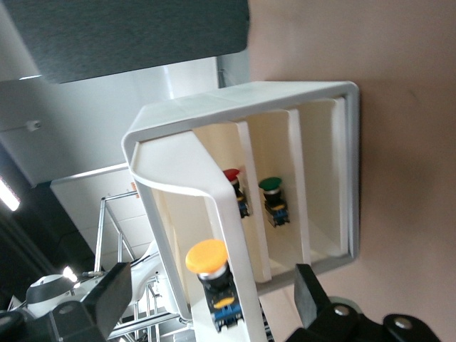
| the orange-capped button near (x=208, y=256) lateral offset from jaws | Left 0.008 m |
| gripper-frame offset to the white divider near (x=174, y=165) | Left 0.032 m, up 0.064 m, forward 0.055 m |
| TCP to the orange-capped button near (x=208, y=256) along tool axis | 0.071 m |
